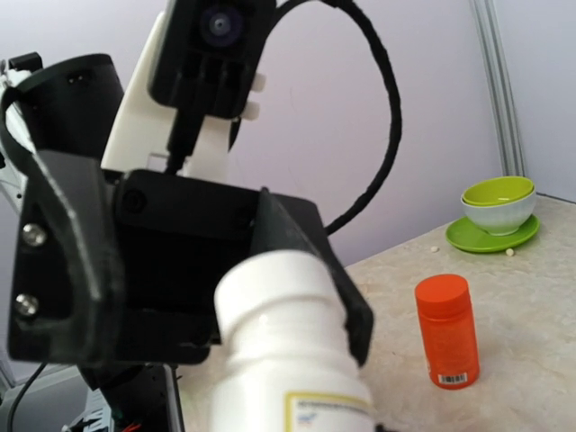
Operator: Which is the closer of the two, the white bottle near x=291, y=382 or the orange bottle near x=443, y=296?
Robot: the white bottle
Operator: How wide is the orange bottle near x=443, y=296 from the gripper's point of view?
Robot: 5.1 cm
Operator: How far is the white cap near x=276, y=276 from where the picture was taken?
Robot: 9.6 cm
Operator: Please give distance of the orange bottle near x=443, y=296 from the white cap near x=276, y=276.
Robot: 34.6 cm
